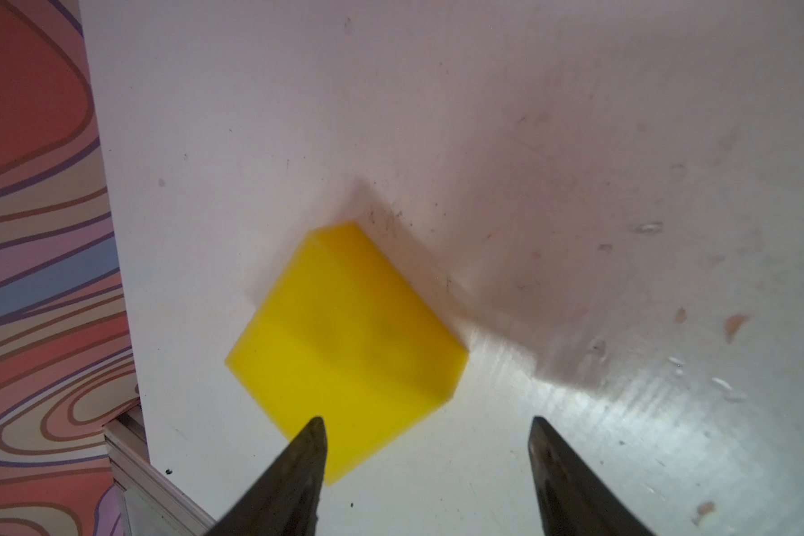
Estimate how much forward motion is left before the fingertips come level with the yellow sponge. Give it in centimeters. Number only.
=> 2.4
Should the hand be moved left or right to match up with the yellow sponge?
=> left
